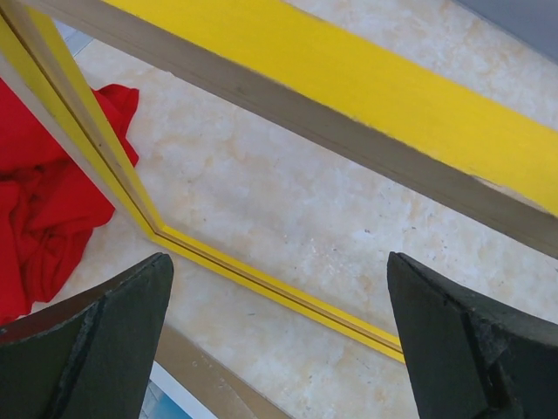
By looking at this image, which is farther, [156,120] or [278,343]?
[156,120]

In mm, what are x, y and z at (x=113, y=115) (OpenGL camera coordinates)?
(-169, 96, -383)

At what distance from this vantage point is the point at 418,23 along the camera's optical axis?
523 millimetres

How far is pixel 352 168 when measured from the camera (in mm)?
447

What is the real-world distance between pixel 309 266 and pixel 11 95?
0.323m

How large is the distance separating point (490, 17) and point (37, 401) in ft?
2.212

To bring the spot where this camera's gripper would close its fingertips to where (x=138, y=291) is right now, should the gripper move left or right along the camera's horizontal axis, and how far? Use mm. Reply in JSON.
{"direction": "left", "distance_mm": 42}

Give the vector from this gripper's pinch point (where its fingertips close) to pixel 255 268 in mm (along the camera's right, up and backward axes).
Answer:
(-24, -43, -249)

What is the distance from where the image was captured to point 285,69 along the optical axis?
0.106m

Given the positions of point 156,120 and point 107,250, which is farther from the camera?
point 156,120

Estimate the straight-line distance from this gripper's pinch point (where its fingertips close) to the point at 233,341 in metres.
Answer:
0.256

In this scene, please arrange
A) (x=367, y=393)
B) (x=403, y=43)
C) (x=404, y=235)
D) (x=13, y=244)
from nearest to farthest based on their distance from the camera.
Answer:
(x=13, y=244), (x=367, y=393), (x=404, y=235), (x=403, y=43)

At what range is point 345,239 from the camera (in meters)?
0.420

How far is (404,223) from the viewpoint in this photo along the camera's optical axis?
435 mm

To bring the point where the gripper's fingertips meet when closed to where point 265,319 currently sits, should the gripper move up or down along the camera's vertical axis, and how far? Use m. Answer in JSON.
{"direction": "down", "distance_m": 0.093}

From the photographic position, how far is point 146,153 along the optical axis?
419 mm

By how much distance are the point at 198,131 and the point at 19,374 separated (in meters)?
0.394

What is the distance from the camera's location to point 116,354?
9.8 centimetres

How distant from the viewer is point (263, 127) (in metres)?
0.447

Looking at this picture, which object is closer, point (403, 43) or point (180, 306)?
point (180, 306)

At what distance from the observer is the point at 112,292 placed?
3.83 inches

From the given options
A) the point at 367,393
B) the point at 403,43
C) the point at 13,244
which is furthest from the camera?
the point at 403,43

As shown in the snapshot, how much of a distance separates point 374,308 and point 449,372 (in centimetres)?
32.1

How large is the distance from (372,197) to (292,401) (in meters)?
0.234

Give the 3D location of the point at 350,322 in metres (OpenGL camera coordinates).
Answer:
(0.074, -0.118, -0.394)

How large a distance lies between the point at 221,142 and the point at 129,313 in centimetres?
34.6

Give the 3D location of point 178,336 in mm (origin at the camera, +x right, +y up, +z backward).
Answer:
(-99, -125, -369)
